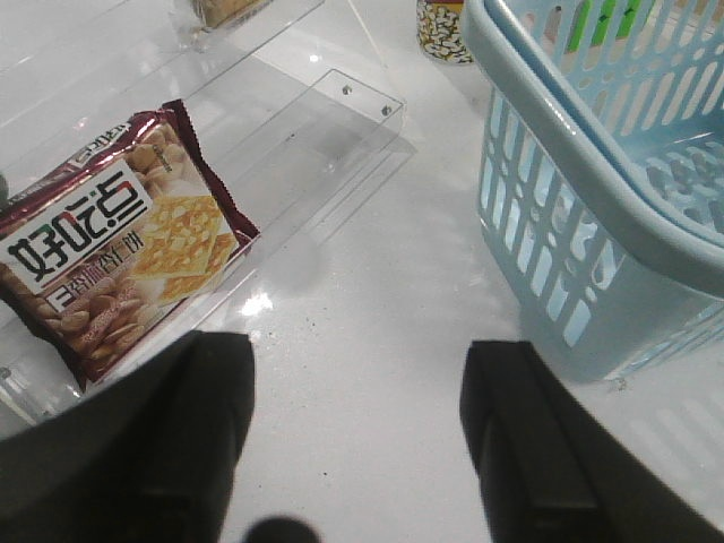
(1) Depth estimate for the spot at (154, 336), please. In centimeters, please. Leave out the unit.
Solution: 36.2
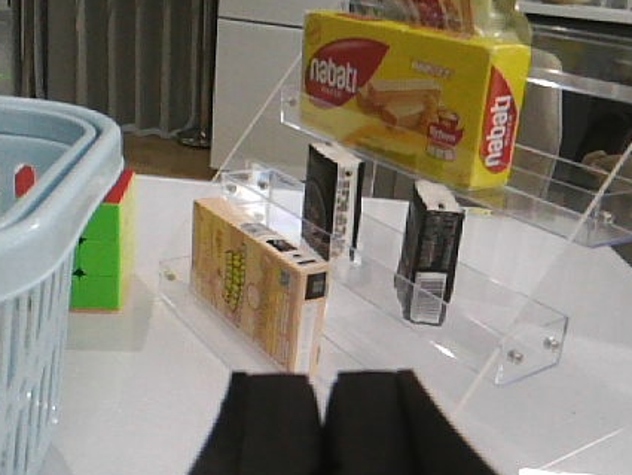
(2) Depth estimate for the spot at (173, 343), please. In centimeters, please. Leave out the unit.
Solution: 54.7
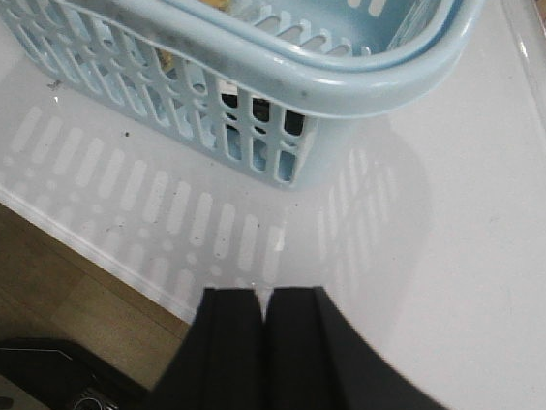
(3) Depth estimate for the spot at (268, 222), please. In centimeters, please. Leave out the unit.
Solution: 35.5
